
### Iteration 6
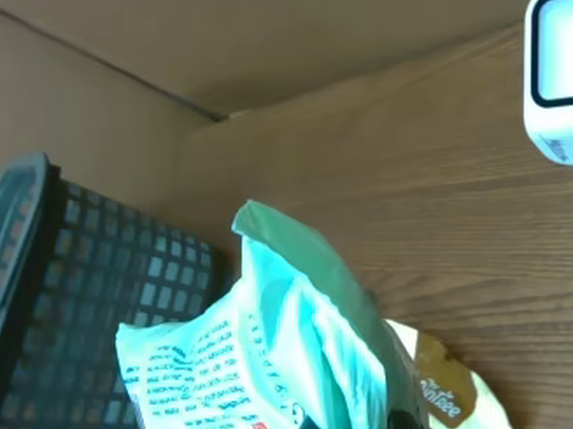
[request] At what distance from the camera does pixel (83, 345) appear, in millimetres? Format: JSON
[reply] {"value_mm": 682}
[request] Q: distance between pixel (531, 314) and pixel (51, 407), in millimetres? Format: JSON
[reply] {"value_mm": 531}
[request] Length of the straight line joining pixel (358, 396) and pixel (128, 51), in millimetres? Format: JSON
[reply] {"value_mm": 903}
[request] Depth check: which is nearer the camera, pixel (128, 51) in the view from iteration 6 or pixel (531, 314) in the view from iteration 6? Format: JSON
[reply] {"value": "pixel (531, 314) in the view from iteration 6"}
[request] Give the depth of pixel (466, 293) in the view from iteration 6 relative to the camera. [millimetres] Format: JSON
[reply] {"value_mm": 488}

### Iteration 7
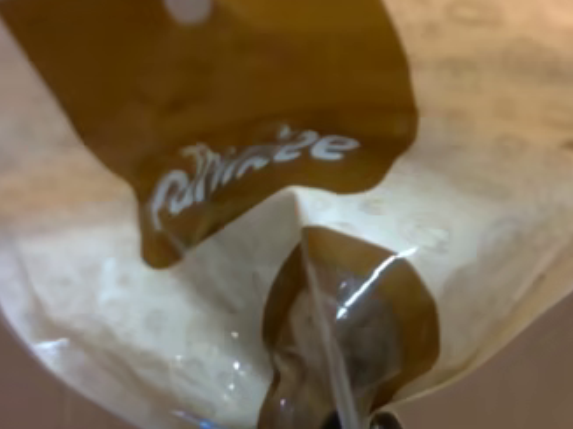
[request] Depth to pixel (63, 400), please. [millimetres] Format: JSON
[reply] {"value_mm": 358}
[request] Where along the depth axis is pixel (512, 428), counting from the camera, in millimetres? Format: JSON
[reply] {"value_mm": 340}
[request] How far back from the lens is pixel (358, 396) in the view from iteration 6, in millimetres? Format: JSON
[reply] {"value_mm": 86}
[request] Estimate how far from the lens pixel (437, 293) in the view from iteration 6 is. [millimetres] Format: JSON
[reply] {"value_mm": 514}
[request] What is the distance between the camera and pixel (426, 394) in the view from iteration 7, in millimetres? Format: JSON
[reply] {"value_mm": 333}
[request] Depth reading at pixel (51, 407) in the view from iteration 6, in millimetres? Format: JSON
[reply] {"value_mm": 665}
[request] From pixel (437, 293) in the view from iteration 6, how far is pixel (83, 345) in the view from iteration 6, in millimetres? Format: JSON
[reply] {"value_mm": 415}
